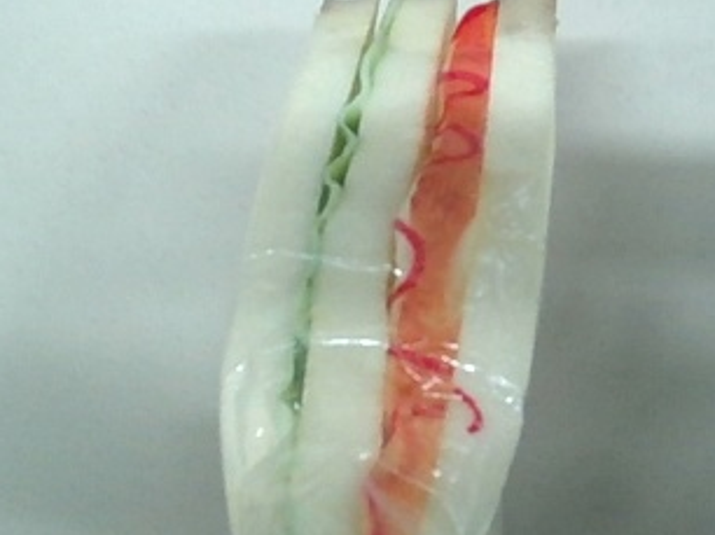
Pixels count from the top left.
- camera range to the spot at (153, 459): 0.28 m.
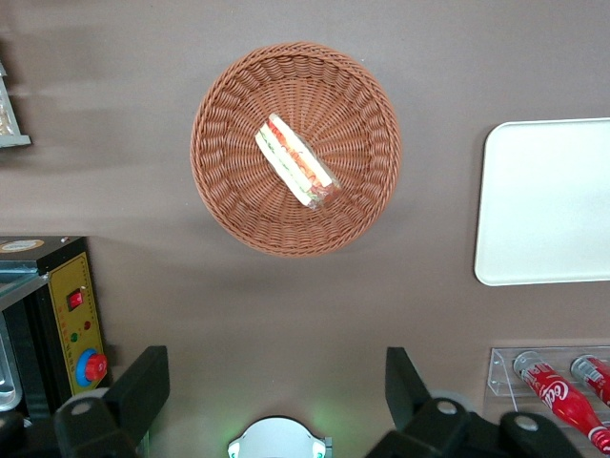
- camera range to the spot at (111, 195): 0.58 m.
